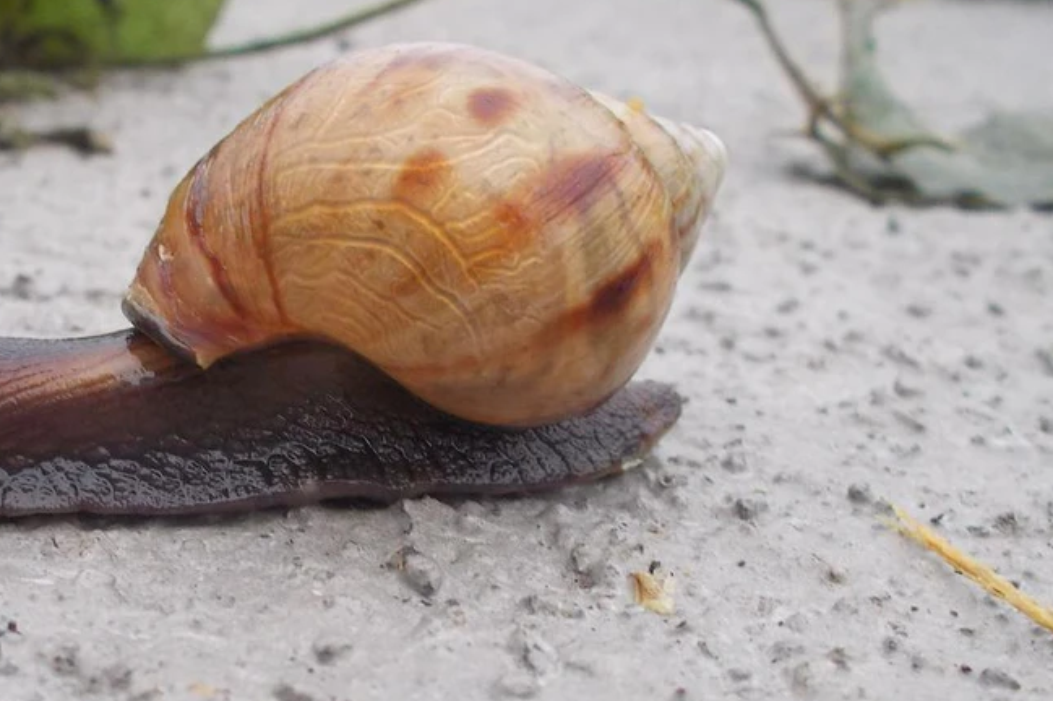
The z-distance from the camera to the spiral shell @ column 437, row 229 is 14.8 centimetres.
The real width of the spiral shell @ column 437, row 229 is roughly 2.9 centimetres.
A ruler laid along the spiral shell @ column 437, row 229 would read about 4.4 centimetres.
